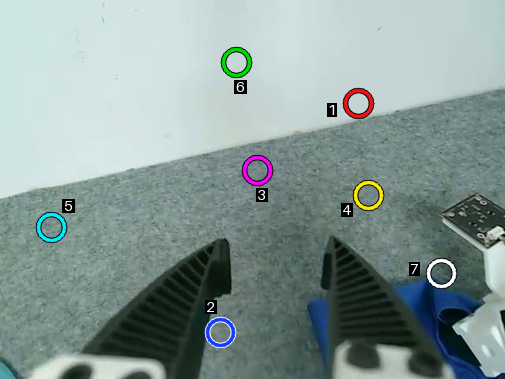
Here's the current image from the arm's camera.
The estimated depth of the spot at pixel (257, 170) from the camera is 430 mm.
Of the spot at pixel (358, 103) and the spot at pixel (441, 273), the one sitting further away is the spot at pixel (358, 103).
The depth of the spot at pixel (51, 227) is 384 mm.
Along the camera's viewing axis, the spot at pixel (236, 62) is 361 mm out.
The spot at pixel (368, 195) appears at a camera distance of 411 mm.
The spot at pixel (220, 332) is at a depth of 327 mm.
